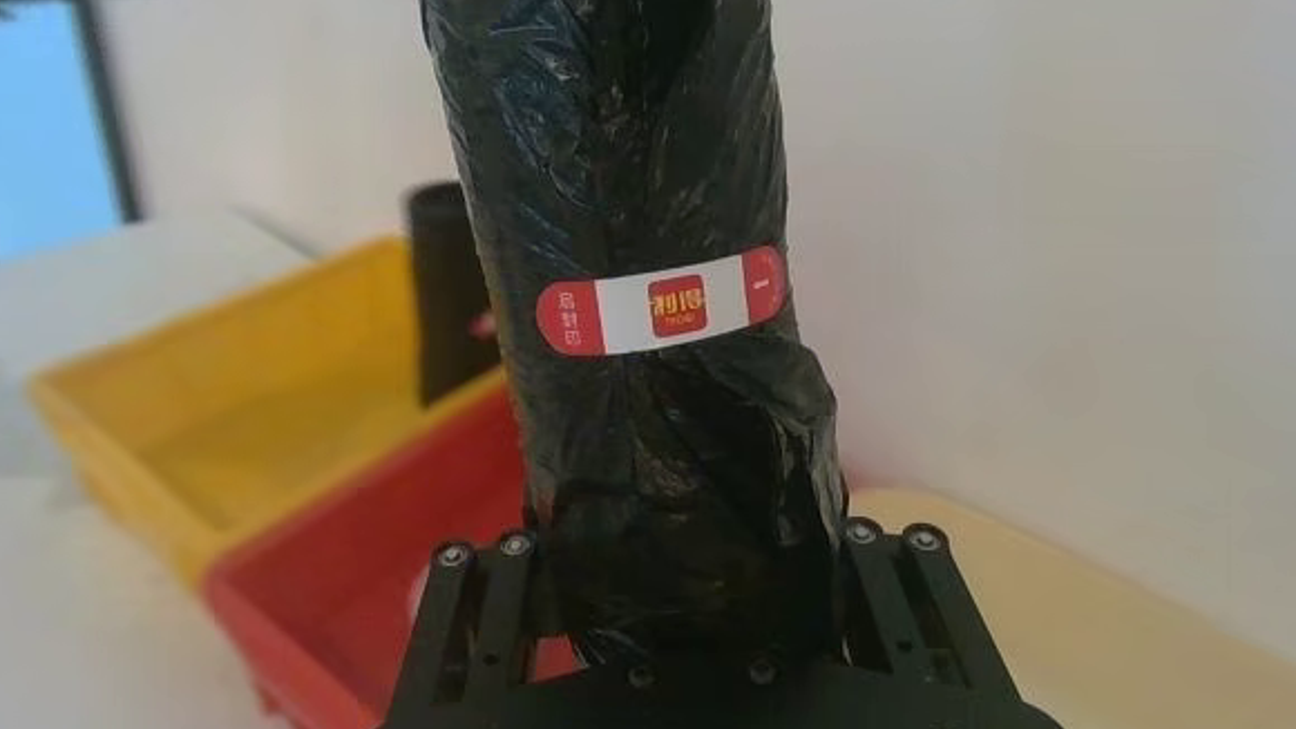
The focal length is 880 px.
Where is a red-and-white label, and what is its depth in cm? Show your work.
Location: (664, 303)
Endpoints: (540, 327), (788, 283)
Apparent size = √((788 − 540)² + (327 − 283)²) = 252 px
True size ≈ 3.5 cm
Depth = focal length × true size ÷ apparent size = 880 × 3.5 ÷ 252 = 12.2 cm
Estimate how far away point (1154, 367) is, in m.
0.354
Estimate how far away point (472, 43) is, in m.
0.108
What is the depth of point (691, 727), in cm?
11.0
